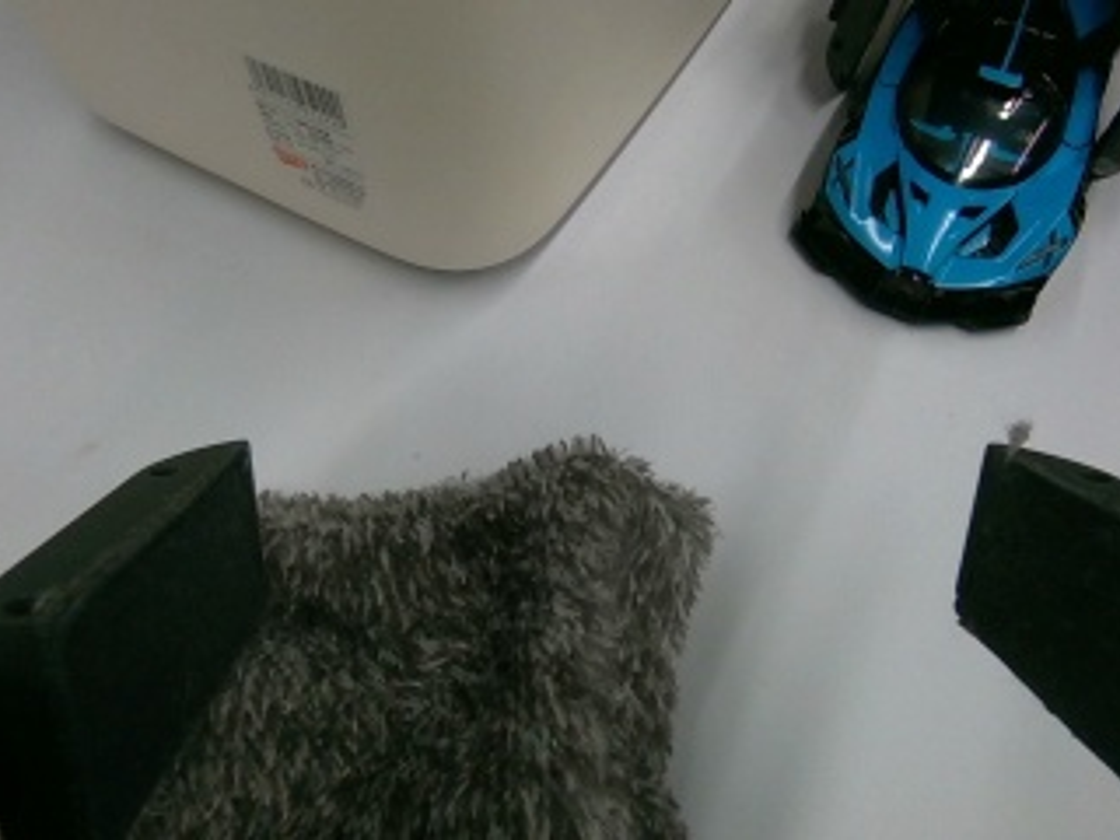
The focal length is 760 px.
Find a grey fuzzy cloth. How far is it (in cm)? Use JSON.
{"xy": [442, 708], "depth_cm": 12.8}
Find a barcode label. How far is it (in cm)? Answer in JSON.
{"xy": [278, 82], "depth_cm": 16.5}
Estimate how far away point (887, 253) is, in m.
0.199
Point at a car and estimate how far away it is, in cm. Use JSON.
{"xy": [943, 218], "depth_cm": 20.0}
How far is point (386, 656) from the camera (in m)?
0.133
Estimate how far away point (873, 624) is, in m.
0.170
